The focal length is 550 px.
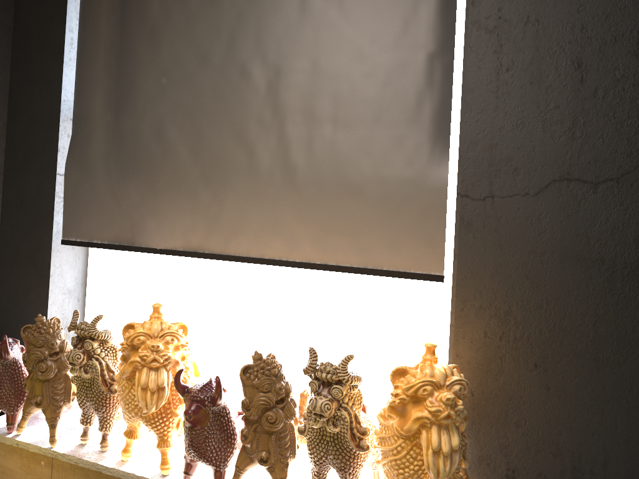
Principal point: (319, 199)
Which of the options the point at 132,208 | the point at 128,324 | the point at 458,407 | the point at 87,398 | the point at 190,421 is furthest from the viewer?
the point at 132,208

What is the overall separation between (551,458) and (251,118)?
1916mm

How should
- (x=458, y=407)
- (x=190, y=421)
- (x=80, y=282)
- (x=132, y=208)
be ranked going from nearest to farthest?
1. (x=458, y=407)
2. (x=190, y=421)
3. (x=132, y=208)
4. (x=80, y=282)

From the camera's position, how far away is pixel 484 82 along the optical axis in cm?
209

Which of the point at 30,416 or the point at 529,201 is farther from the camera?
the point at 30,416

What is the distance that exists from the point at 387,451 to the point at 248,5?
6.93ft

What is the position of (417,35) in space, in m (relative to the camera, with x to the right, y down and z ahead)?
(0.43, -0.72, 2.42)

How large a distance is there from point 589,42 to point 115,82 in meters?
2.37

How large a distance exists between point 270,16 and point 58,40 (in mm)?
1396

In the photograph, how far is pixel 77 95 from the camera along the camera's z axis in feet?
10.4

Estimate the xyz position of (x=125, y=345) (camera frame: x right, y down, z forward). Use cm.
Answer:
(-73, 55, 209)

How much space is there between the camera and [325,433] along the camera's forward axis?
187 cm

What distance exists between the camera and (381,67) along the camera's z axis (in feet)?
8.13

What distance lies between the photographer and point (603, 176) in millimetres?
1925

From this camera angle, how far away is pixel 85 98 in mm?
3147

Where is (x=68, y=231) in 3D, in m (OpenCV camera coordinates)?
(-1.44, 0.18, 3.15)

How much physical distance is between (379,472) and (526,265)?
102 cm

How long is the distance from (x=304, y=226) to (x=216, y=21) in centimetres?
115

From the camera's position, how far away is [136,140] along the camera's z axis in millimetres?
2960

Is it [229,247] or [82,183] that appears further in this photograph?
[82,183]

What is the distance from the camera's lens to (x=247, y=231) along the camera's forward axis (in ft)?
8.87

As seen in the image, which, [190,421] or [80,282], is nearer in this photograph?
[190,421]

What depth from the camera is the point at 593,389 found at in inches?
75.2
